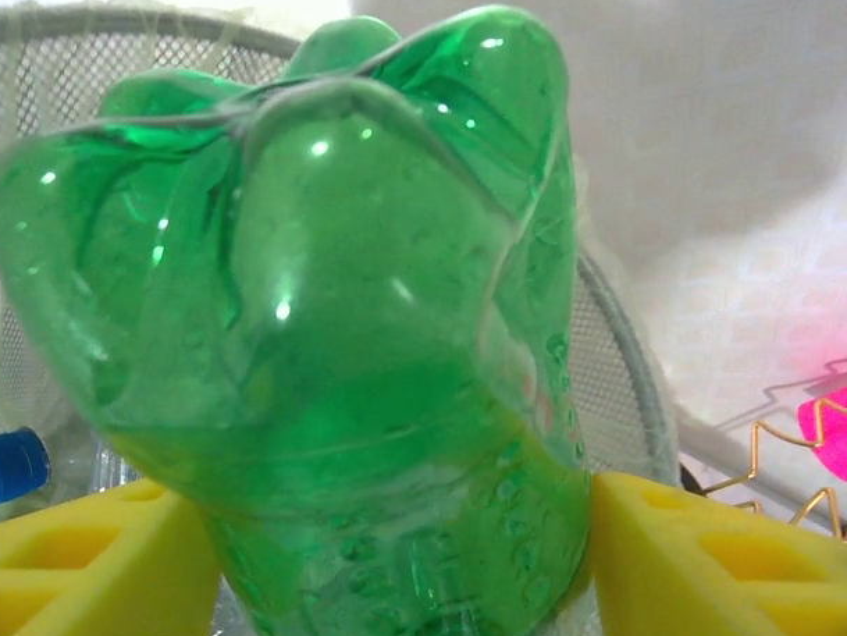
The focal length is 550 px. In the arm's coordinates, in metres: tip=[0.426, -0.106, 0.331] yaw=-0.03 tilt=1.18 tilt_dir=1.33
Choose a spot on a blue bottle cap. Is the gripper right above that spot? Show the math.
Blue bottle cap: at (6, 464)
Where the gripper would land: (405, 498)
Error right in the image: about -0.088 m
Error up in the image: about 0.043 m
Image right, in the arm's axes = (cos(yaw), sin(yaw)) = (cos(-0.03), sin(-0.03)) = (1.000, -0.030)
Image up, in the arm's axes = (-sin(yaw), cos(yaw)) = (0.030, 1.000)
Move = error right * image right + error up * image up = -0.088 * (1.000, -0.030) + 0.043 * (0.030, 1.000) = (-0.087, 0.046) m
Target = tip + move = (0.426, -0.106) + (-0.087, 0.046) = (0.339, -0.060) m
Distance to move = sqrt((-0.087)^2 + 0.046^2) = 0.098 m
Lined up (within 0.02 m)? 0.098 >= 0.02, so no
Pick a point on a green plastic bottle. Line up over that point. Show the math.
Green plastic bottle: at (334, 347)
Where the gripper would land: (405, 498)
Error right in the image: about -0.026 m
Error up in the image: about 0.004 m
Image right, in the arm's axes = (cos(yaw), sin(yaw)) = (cos(-0.03), sin(-0.03)) = (1.000, -0.030)
Image up, in the arm's axes = (-sin(yaw), cos(yaw)) = (0.030, 1.000)
Move = error right * image right + error up * image up = -0.026 * (1.000, -0.030) + 0.004 * (0.030, 1.000) = (-0.026, 0.005) m
Target = tip + move = (0.426, -0.106) + (-0.026, 0.005) = (0.400, -0.101) m
Distance to move = sqrt((-0.026)^2 + 0.005^2) = 0.026 m
Lined up to begin with (within 0.02 m)? 0.026 >= 0.02, so no
